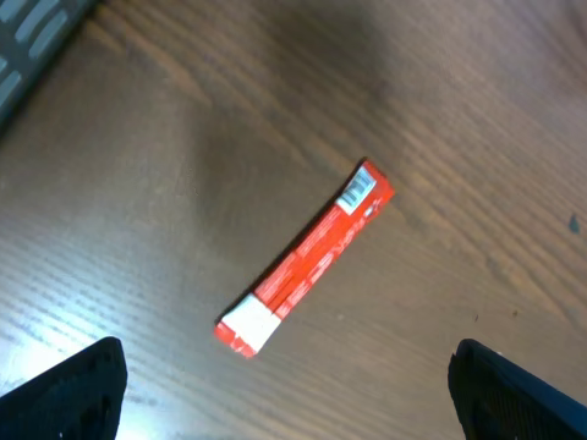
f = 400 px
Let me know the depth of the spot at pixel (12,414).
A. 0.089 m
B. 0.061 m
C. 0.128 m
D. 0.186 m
B. 0.061 m
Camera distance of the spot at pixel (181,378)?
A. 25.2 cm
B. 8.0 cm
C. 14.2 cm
A. 25.2 cm
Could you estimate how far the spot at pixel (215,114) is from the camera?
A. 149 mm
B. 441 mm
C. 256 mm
C. 256 mm
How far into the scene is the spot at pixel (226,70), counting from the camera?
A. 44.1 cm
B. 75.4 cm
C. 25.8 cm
C. 25.8 cm
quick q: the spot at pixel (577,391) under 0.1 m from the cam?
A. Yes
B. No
B. No
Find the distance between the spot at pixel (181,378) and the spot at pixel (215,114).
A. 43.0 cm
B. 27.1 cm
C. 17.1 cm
C. 17.1 cm
